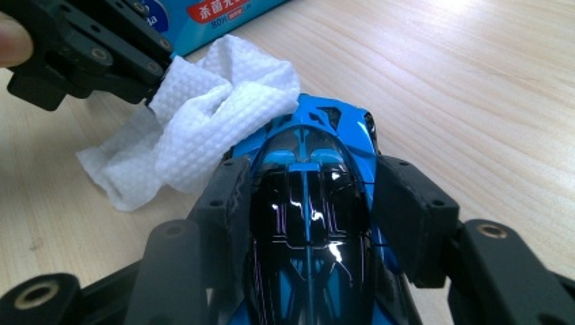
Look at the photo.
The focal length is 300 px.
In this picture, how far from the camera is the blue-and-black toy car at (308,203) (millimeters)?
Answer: 97 millimeters.
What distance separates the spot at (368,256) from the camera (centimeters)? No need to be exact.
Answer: 8 centimeters.
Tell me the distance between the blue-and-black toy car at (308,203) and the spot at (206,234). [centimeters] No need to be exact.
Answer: 4 centimeters.
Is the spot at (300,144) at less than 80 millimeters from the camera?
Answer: No.
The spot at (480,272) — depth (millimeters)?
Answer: 54 millimeters.
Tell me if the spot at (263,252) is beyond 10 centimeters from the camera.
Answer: No.
